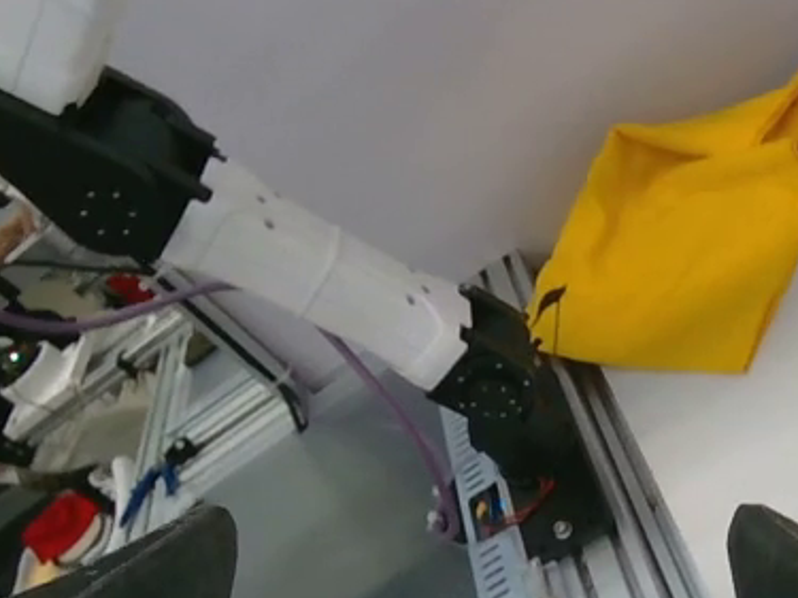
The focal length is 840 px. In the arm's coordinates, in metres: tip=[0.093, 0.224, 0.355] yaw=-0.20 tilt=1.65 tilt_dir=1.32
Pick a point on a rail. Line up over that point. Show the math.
Rail: at (673, 588)
Going straight down, the gripper lands: below the picture
Error right in the picture ≈ -0.085 m
Error up in the picture ≈ 0.208 m
Picture right, in the arm's axes = (cos(yaw), sin(yaw)) = (cos(-0.20), sin(-0.20)) = (0.980, -0.199)
Picture up, in the arm's axes = (-sin(yaw), cos(yaw)) = (0.199, 0.980)
Move = error right × picture right + error up × picture up = -0.085 × (0.980, -0.199) + 0.208 × (0.199, 0.980) = (-0.042, 0.221) m
New position = tip + move = (0.093, 0.224) + (-0.042, 0.221) = (0.051, 0.445) m
Distance to move = √((-0.042)² + 0.221²) = 0.225 m
Lined up before moving (within 0.02 m)? 0.225 ≥ 0.02, so no
